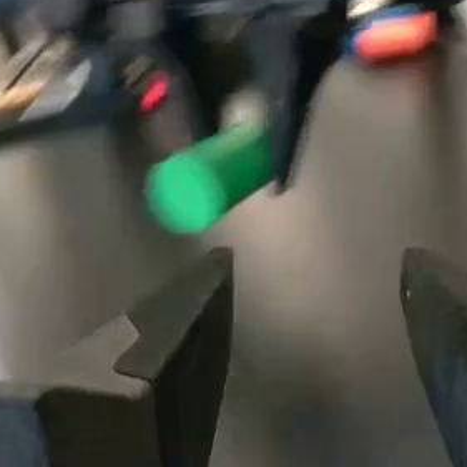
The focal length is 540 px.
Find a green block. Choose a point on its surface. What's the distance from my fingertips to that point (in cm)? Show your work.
Where the fingertips would meet: pixel (320, 269), depth ≈ 11.0 cm
Green block: pixel (213, 181), depth ≈ 18.4 cm
Ahead = object depth - fingertip depth = 18.4 - 11.0 = 7.4 cm
Right of the fingertips ≈ -3.0 cm
Down from the fingertips ≈ -1.7 cm
Distance = √(ahead² + right² + down²) = √(7.4² + (-3.0)² + (-1.7)²) = 8.2 cm
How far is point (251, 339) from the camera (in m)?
0.243
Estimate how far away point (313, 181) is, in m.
0.351
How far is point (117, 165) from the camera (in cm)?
43.4
